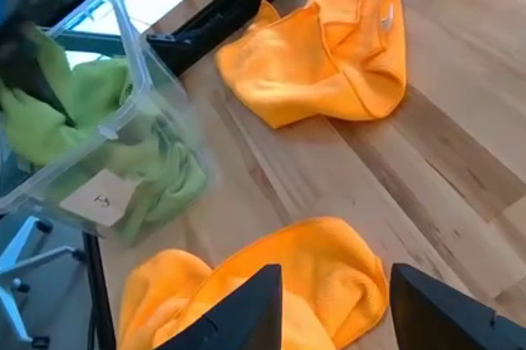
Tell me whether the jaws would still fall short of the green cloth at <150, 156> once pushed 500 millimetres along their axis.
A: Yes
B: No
B

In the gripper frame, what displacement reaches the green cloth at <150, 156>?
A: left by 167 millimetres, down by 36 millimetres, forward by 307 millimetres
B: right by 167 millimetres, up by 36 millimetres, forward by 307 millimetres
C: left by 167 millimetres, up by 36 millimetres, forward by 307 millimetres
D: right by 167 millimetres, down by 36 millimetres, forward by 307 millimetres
A

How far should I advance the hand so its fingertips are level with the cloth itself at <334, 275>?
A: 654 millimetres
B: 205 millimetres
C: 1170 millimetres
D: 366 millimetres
B

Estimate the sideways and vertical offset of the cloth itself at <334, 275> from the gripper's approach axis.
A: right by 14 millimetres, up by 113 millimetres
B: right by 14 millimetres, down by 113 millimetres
B

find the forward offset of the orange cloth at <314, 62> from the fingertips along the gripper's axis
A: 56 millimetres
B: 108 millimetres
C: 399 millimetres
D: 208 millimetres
C

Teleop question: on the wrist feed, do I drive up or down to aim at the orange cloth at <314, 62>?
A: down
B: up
B

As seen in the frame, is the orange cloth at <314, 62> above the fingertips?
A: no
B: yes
B

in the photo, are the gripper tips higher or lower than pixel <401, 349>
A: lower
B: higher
B

